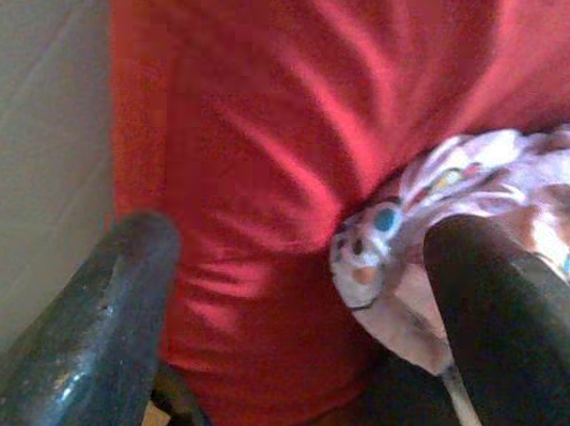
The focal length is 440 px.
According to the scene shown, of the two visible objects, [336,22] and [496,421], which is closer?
[496,421]

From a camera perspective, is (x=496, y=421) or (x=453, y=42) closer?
(x=496, y=421)

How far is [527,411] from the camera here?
6.6cm

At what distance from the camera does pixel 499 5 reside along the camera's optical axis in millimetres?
293

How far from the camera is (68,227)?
0.477 m

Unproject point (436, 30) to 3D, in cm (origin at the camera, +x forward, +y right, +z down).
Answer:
(29.0, 10.2, -12.3)

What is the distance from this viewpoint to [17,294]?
1.615 ft

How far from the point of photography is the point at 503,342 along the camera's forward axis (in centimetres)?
7.2

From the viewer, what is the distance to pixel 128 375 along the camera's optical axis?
69 millimetres

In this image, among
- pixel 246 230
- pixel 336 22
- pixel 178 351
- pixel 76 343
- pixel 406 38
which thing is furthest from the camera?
pixel 178 351

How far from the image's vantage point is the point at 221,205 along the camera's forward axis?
35.4cm

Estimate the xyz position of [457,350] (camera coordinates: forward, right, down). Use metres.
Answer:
(0.090, 0.036, 0.029)

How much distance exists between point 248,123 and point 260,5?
80 millimetres

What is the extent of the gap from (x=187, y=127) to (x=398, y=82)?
0.160 m

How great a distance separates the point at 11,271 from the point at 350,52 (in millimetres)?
433

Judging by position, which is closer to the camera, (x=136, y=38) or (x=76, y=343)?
(x=76, y=343)

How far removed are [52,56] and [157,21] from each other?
17.2cm

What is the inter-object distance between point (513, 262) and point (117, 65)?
0.871 feet

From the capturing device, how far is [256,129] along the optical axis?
29.3 cm

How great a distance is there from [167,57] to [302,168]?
14.2 cm

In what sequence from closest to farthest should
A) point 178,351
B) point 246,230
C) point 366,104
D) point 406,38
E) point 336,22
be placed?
point 336,22 → point 406,38 → point 366,104 → point 246,230 → point 178,351

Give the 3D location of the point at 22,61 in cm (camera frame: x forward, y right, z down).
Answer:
(34.1, -21.5, -12.5)

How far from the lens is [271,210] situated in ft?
1.250
